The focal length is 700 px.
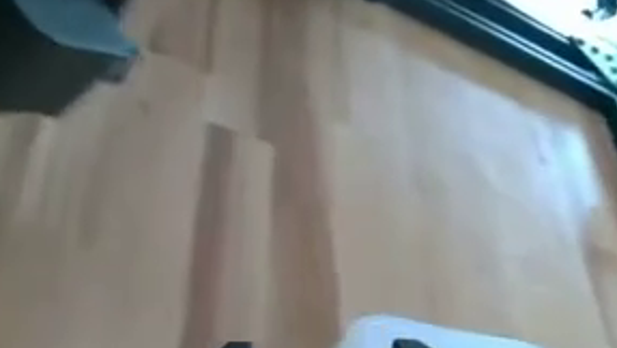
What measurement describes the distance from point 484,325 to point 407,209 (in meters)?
0.088

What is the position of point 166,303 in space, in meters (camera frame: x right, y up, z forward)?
(-0.067, -0.061, 0.319)

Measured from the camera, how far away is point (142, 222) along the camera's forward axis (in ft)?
1.121

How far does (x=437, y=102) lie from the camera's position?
56.2cm

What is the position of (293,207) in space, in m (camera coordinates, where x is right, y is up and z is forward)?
(-0.010, -0.020, 0.406)

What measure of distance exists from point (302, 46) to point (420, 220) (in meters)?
0.151

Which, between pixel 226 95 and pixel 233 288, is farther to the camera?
pixel 226 95

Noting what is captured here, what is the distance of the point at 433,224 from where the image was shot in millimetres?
465

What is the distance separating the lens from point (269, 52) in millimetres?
484

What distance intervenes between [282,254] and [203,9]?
190mm

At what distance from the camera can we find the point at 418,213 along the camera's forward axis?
465mm

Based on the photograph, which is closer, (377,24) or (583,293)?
(583,293)

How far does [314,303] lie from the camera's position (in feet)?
1.207

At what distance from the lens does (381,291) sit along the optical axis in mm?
401

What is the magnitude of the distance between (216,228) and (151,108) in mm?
83

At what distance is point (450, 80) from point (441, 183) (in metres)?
0.125

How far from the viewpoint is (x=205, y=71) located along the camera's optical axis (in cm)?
43.8

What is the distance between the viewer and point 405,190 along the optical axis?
1.549 feet

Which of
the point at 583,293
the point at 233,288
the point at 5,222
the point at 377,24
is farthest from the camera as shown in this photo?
the point at 377,24

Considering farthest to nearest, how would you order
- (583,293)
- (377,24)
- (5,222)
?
(377,24) > (583,293) > (5,222)

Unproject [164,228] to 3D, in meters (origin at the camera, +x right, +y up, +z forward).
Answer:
(-0.073, -0.028, 0.346)

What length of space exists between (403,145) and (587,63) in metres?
0.315
